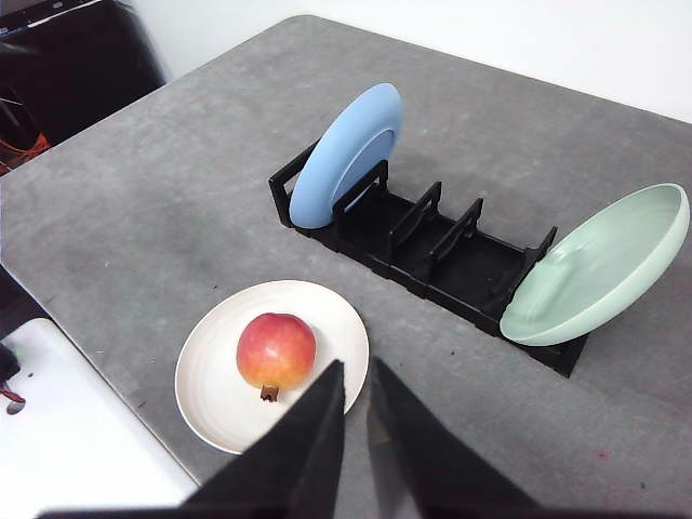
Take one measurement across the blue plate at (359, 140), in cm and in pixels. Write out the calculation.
True size: about 18.2 cm
Edges: (291, 217), (399, 96)
Size in pixels = sqrt((399 - 291)^2 + (217 - 96)^2) = 162 px
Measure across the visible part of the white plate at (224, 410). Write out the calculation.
True size: about 20.1 cm
Edges: (176, 397), (362, 324)
Size in pixels = sqrt((362 - 176)^2 + (397 - 324)^2) = 200 px
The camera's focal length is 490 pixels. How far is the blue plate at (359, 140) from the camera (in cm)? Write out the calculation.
Depth = focal length * true size / size in pixels = 490 * 18.2 / 162 = 55.0 cm
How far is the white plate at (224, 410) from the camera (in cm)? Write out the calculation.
Depth = focal length * true size / size in pixels = 490 * 20.1 / 200 = 49.2 cm
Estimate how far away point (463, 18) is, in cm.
84.8
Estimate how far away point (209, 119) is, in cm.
84.8
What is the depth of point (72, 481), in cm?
47.0
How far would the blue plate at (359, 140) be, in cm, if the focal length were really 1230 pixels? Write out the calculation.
Depth = focal length * true size / size in pixels = 1230 * 18.2 / 162 = 138.2 cm
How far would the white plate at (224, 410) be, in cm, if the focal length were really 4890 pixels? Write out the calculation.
Depth = focal length * true size / size in pixels = 4890 * 20.1 / 200 = 491.4 cm
